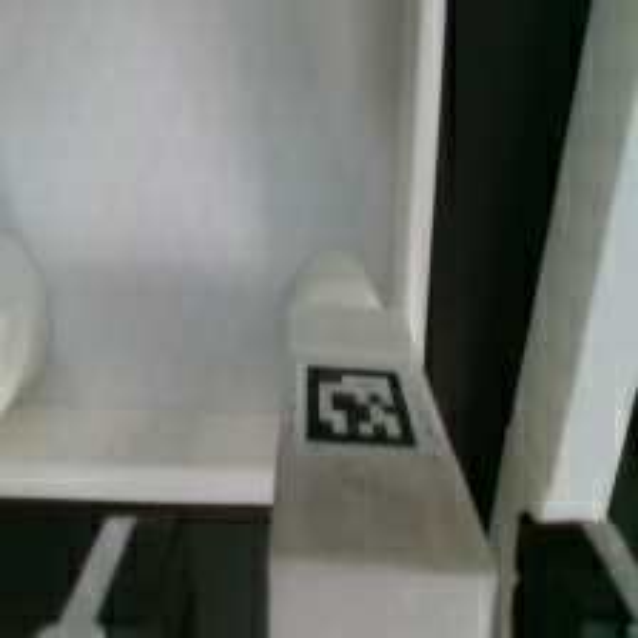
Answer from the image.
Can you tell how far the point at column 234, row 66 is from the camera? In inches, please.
Its depth is about 5.8 in.
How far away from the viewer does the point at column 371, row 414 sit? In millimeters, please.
Estimated at 88 mm.
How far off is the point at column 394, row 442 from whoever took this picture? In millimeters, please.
About 82 mm from the camera.
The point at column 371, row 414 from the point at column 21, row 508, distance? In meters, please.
~0.150 m
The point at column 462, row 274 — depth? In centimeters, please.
The depth is 16.2 cm.
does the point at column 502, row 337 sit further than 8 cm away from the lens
Yes.
